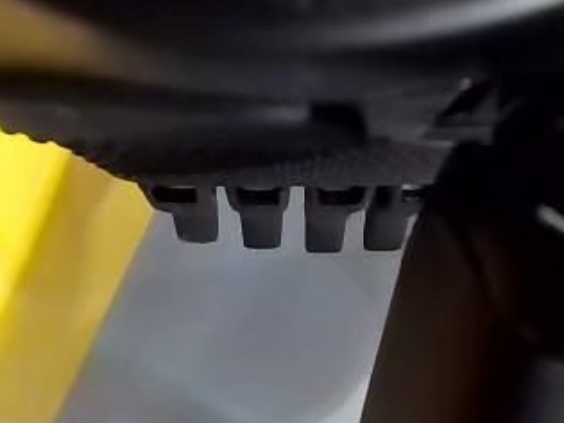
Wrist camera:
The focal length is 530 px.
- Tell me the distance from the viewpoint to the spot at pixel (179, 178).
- In camera coordinates, the spot at pixel (179, 178) has a depth of 7.7 centimeters.
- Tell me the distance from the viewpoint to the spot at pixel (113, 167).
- In camera coordinates, the spot at pixel (113, 167) has a depth of 7.5 centimeters.
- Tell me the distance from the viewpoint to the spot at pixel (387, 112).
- In camera coordinates, the spot at pixel (387, 112) has a depth of 5.4 centimeters.
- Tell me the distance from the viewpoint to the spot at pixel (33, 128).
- In camera coordinates, the spot at pixel (33, 128) has a depth of 6.5 centimeters.
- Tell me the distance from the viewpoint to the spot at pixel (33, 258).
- In camera coordinates, the spot at pixel (33, 258) has a depth of 28.0 centimeters.
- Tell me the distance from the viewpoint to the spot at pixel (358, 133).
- In camera coordinates, the spot at pixel (358, 133) has a depth of 5.7 centimeters.
